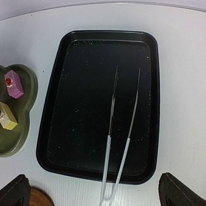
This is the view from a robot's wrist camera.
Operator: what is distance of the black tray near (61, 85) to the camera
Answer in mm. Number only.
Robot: 365
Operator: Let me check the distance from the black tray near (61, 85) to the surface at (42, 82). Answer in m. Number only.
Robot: 0.054
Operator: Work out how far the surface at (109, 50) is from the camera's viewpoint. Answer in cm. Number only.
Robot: 38.0
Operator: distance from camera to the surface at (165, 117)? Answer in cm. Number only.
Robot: 31.9
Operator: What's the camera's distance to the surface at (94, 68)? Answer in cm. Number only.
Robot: 37.0
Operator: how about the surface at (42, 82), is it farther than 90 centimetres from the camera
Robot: nope
